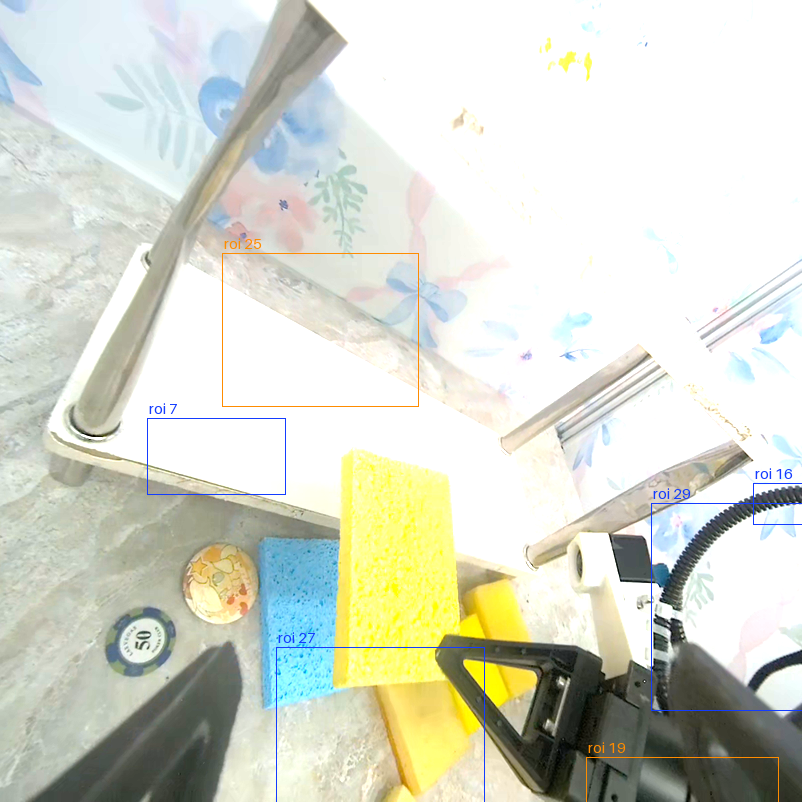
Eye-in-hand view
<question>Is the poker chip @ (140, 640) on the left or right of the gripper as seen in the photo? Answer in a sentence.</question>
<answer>In this image, the poker chip @ (140, 640) sits on the gripper's left.</answer>
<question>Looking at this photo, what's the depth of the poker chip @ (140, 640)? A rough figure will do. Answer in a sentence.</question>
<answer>Looking through the camera, the poker chip @ (140, 640) is about 30 centimeters away.</answer>
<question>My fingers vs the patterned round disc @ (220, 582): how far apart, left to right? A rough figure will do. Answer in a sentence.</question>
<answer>Taken left-right from the claw, the patterned round disc @ (220, 582) is located 18 centimeters left.</answer>
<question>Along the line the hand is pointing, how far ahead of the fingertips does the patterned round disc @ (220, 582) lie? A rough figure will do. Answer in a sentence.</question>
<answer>Depth-wise, along the approach, the patterned round disc @ (220, 582) lies in front of the fingers by 20 centimeters.</answer>
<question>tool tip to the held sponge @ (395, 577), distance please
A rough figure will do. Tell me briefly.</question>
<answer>The held sponge @ (395, 577) lies roughly 17 centimeters from the fingertips.</answer>
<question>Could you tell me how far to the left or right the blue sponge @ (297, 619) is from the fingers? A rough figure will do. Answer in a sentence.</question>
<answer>To line the gripper up with the blue sponge @ (297, 619), it needs to move 12 centimeters left.</answer>
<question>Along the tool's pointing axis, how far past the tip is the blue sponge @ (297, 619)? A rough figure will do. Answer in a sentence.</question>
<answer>To be level with the blue sponge @ (297, 619), the gripper must still advance 20 centimeters.</answer>
